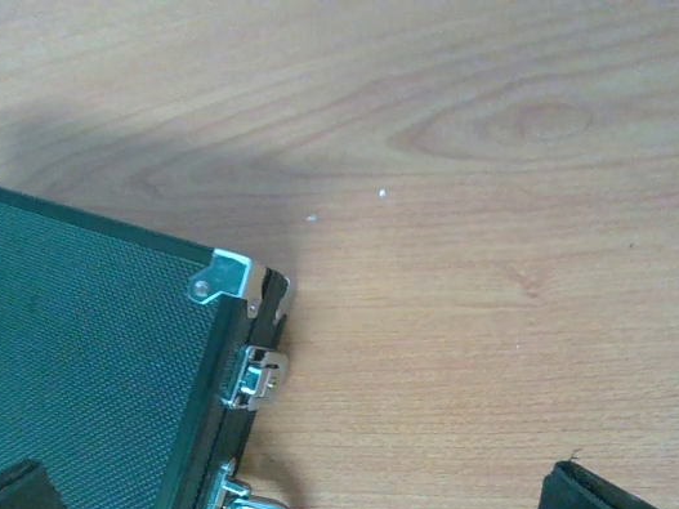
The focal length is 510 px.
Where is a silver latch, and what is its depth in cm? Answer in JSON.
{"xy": [262, 367], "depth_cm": 20.9}
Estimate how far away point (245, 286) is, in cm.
18.8
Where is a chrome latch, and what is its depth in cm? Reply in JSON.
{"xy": [231, 505], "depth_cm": 21.7}
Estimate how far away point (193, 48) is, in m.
0.281
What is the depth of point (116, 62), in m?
0.297
